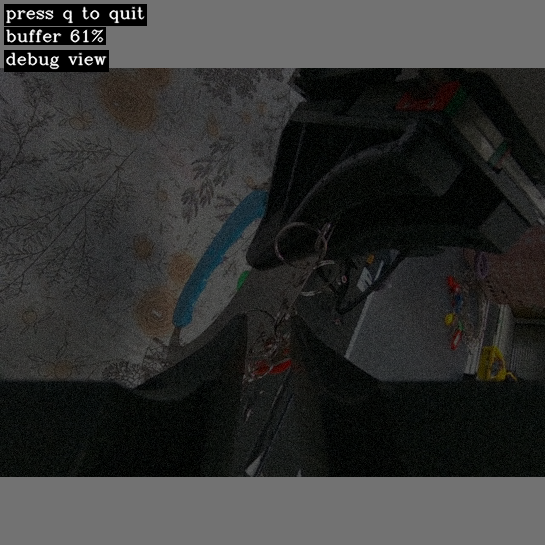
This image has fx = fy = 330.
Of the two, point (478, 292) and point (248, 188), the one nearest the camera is point (248, 188).
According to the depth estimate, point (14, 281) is 21.0 cm from the camera.
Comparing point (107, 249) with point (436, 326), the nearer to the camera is point (107, 249).
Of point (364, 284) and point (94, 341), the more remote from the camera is point (364, 284).
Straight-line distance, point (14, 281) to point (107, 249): 6.1 cm.
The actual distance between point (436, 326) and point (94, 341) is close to 59.0 cm.
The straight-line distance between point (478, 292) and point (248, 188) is 68.1 cm.
